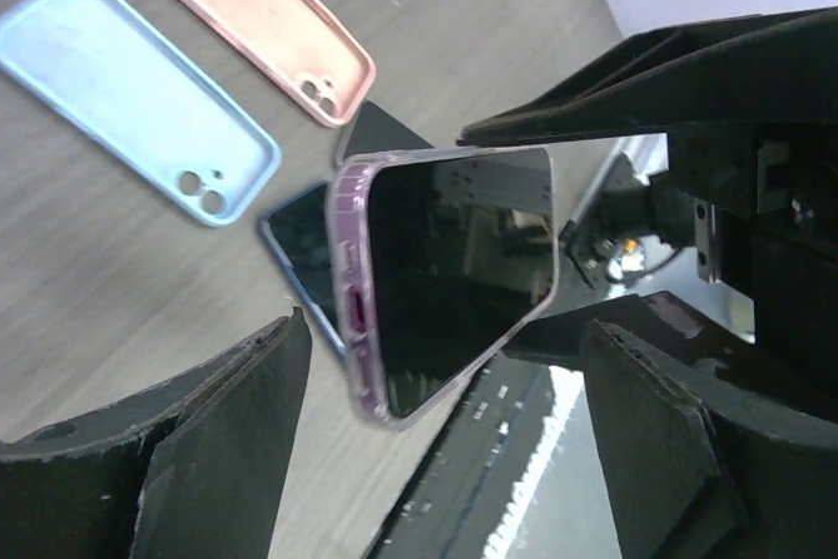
Distance between end-effector fingertips and the phone case at (73, 44) in inches? Answer in JSON.
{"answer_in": 12}

Gripper pointing at the purple phone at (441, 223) with under 1 in of offset from its axis? Answer in JSON.
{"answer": true}

Which way is the purple case at (350, 186) from the gripper, left or right? Answer in JSON.
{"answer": "left"}

